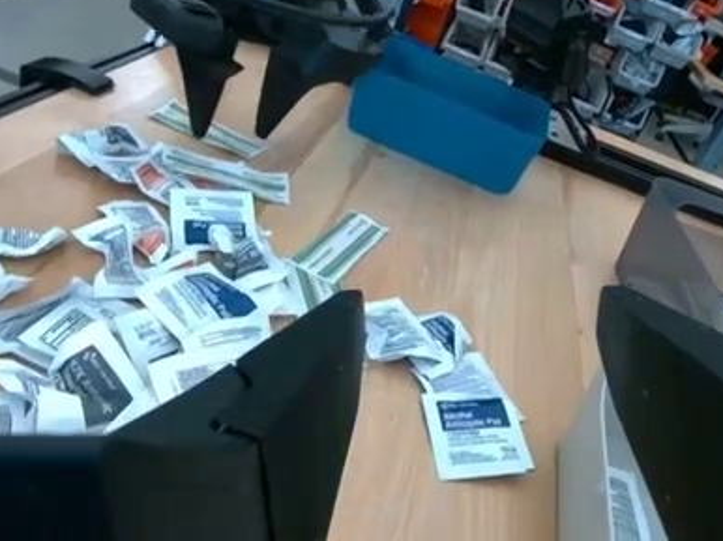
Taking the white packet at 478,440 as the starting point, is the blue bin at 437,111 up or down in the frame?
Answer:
up
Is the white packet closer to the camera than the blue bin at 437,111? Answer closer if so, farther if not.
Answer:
closer
